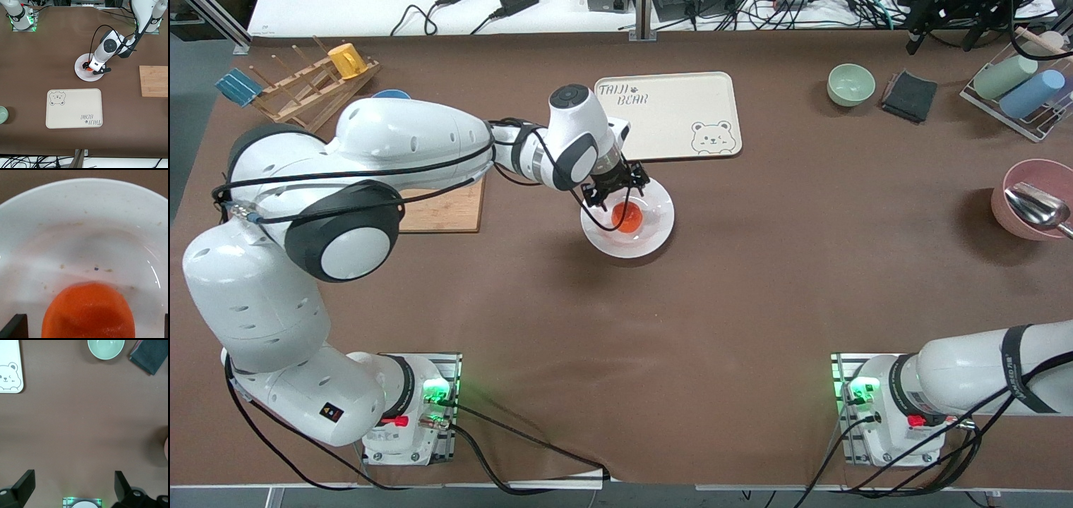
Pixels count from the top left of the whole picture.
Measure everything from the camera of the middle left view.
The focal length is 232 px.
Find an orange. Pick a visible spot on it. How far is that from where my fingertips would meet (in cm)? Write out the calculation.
Where the fingertips would meet: pixel (96, 318), depth ≈ 16.4 cm
Orange: pixel (88, 327), depth ≈ 15.5 cm
Ahead = object depth − fingertip depth = 15.5 − 16.4 = -0.9 cm
Right of the fingertips ≈ -0.5 cm
Down from the fingertips ≈ 0.3 cm
Total distance = √(ahead² + right² + down²) = √((-0.9)² + (-0.5)² + 0.3²) = 1.1 cm
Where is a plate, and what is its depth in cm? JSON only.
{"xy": [38, 240], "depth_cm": 17.7}
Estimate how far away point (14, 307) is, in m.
0.192
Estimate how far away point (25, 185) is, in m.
0.178
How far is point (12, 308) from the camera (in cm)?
19.2
